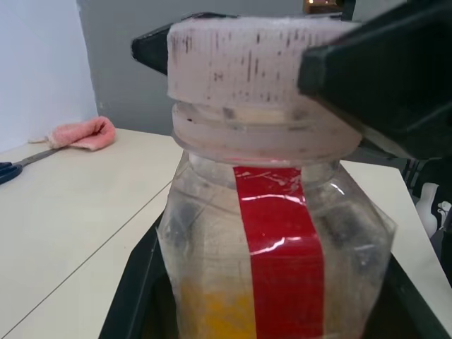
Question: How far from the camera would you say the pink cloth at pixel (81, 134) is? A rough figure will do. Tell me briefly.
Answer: Approximately 0.59 meters.

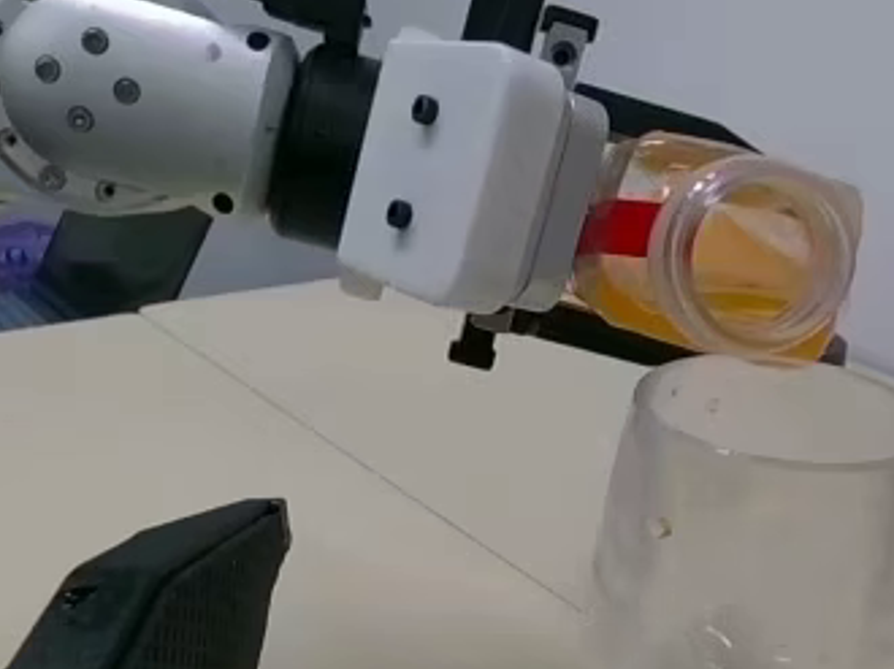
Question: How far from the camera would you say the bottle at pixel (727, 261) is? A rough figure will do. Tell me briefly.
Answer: Approximately 0.21 meters.

